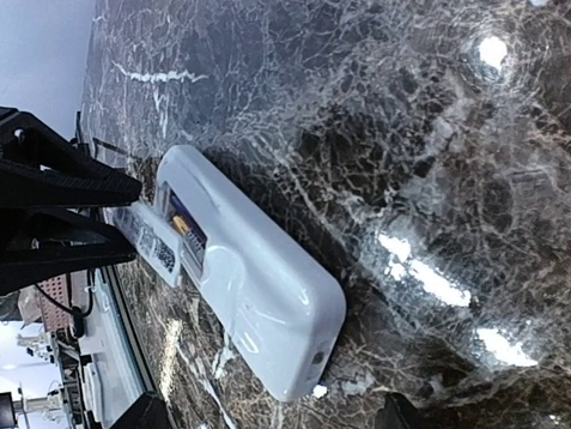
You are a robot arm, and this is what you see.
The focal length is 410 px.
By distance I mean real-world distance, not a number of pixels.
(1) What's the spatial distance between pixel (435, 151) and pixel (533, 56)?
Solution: 33 millimetres
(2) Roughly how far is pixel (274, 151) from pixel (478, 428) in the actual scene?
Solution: 112 millimetres
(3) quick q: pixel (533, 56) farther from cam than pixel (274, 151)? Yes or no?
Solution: no
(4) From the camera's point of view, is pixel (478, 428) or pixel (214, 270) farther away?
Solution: pixel (214, 270)
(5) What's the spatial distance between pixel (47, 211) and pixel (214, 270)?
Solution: 101 millimetres
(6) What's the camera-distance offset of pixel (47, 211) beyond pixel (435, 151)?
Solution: 87 millimetres
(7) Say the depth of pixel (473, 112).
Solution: 83 millimetres
